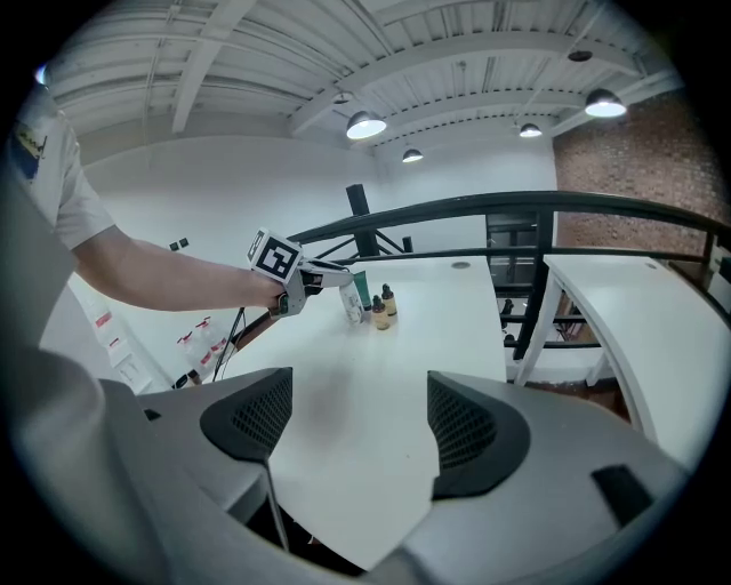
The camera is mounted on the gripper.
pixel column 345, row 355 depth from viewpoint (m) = 0.3
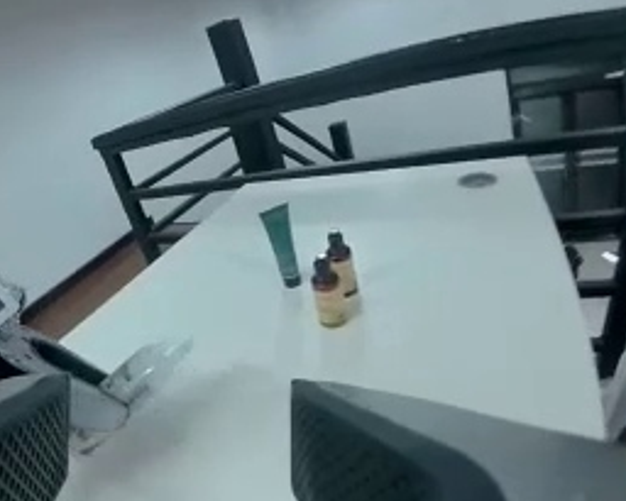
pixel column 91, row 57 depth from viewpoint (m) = 2.3
